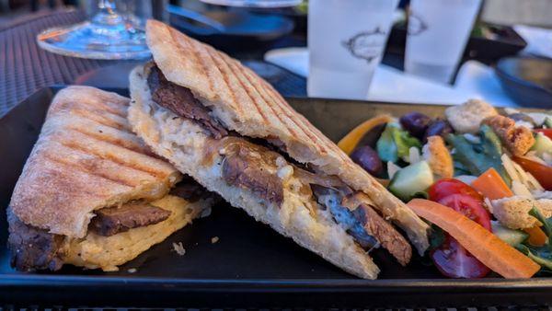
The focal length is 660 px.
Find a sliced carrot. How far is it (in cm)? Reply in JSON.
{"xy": [477, 240], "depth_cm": 27.3}
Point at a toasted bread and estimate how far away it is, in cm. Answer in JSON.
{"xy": [259, 117], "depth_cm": 28.7}
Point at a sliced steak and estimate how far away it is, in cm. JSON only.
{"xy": [126, 218], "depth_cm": 26.1}
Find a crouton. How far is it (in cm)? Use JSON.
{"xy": [511, 134], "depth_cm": 33.5}
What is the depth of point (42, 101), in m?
0.34
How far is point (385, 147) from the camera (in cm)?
36.2
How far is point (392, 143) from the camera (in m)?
0.36
